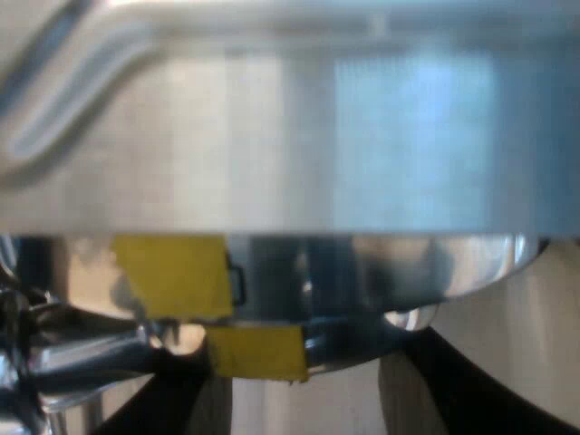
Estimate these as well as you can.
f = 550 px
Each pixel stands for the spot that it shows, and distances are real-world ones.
The distance separating the spot at (167, 392) and the spot at (462, 367) is roughly four centimetres.
From the lens, the spot at (167, 392) is about eight centimetres away.
The spot at (182, 395) lies at roughly eight centimetres from the camera.
